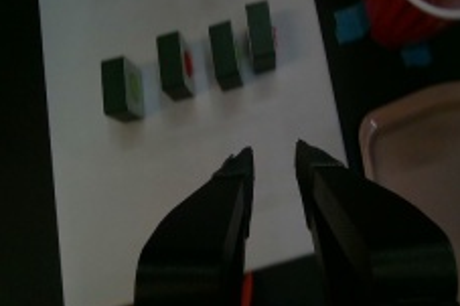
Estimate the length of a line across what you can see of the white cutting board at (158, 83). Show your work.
Real size ≈ 27.9 cm
Edge pixels: (47, 93), (327, 70)
Size in the image = √((327 − 47)² + (93 − 70)²) = 281 px
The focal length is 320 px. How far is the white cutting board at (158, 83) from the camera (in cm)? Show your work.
Distance = focal length × real size ÷ size in the image = 320 × 27.9 ÷ 281 = 31.8 cm
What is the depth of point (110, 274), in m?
0.287
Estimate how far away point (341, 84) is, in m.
0.297
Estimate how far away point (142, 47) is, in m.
0.315
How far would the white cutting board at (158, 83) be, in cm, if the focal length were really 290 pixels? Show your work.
Distance = focal length × real size ÷ size in the image = 290 × 27.9 ÷ 281 = 28.8 cm
